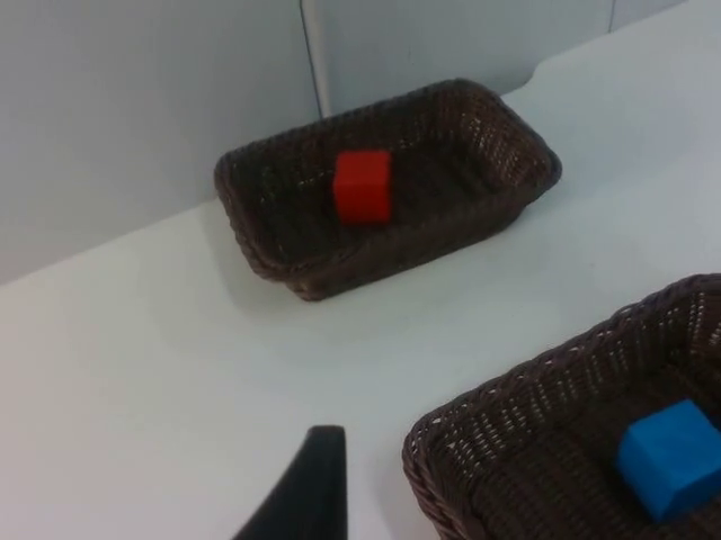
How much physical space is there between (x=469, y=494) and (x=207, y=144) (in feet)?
2.15

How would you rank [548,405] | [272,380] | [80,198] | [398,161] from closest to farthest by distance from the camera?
[548,405] → [272,380] → [80,198] → [398,161]

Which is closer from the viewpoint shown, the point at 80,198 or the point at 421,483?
the point at 421,483

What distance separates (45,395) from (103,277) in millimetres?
136

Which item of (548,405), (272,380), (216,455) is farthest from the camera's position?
(272,380)

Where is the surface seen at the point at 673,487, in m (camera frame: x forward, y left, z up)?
(0.426, -0.188, -0.125)

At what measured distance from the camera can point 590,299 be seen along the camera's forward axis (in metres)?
0.60

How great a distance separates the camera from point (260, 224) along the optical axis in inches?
25.99

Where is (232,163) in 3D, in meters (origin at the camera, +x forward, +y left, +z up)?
(0.671, 0.128, 0.116)

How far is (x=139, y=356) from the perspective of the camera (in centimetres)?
61.4

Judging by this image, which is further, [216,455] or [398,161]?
[398,161]

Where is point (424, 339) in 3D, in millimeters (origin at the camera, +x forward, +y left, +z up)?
(594, -51, -49)

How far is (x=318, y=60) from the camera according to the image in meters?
0.70

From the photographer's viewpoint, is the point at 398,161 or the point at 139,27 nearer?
the point at 139,27

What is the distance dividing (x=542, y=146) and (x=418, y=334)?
0.21 metres

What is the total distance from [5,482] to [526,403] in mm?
405

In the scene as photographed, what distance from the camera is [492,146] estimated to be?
69.6cm

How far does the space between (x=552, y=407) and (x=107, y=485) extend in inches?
13.38

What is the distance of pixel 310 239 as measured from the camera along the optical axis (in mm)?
667

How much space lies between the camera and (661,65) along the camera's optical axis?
82.6 cm

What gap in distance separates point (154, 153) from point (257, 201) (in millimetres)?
108

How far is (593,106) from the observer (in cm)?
78.8

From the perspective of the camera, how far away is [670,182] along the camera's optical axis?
69.1 cm
